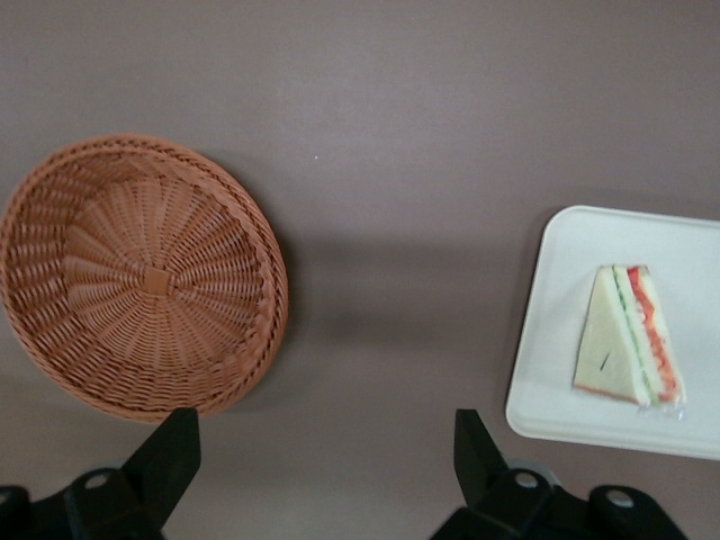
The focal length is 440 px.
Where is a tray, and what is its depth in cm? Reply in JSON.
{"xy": [586, 236], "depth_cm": 45.2}
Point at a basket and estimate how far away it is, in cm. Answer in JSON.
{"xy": [143, 276], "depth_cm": 46.5}
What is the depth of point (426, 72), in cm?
42.2
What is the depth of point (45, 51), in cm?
42.7
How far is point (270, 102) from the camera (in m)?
0.432
